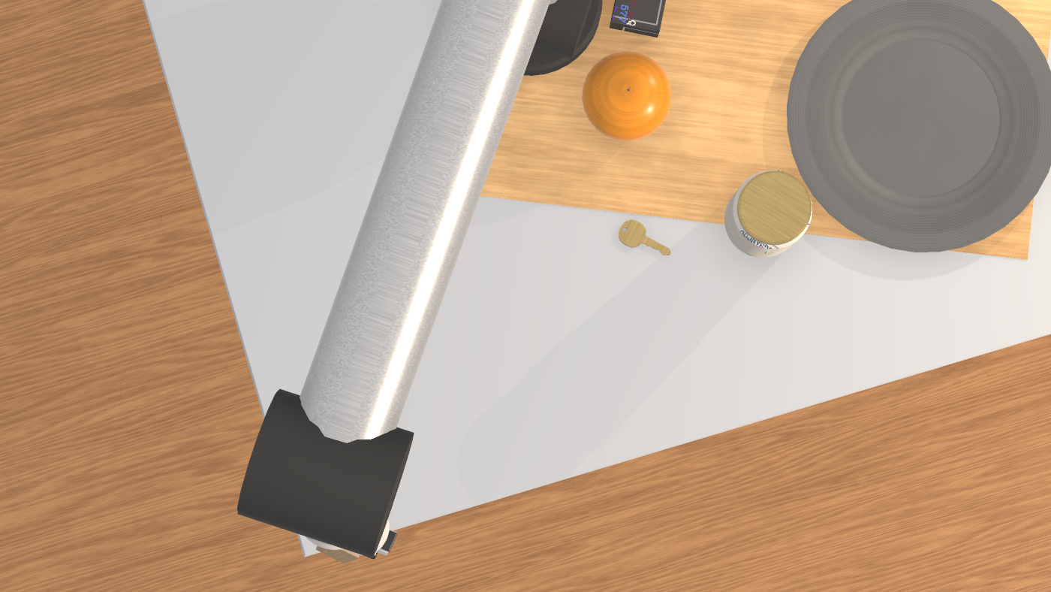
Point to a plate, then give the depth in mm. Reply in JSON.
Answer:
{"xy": [922, 120], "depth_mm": 2436}

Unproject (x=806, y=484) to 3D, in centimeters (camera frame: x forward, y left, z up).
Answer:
(318.3, -34.2, -22.9)

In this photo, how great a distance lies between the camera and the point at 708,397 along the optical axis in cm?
242.0

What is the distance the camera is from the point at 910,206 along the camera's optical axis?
2.427 meters

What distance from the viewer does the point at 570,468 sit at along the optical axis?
2.414 metres

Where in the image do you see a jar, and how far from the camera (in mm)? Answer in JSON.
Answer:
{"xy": [768, 213], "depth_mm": 2316}

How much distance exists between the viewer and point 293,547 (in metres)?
3.170

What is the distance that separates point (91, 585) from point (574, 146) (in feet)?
3.434

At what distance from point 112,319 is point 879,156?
3.724ft

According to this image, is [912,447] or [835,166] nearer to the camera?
[835,166]

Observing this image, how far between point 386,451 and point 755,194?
0.493 meters

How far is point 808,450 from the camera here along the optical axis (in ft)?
10.453

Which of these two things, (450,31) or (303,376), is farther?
(303,376)

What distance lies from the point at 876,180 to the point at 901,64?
4.40 inches

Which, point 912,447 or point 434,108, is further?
point 912,447

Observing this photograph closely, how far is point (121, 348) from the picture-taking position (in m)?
3.185

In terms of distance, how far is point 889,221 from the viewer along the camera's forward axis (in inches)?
95.32

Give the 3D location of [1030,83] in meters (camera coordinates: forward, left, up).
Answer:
(2.432, -0.469, 0.198)

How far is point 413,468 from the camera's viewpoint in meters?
2.412
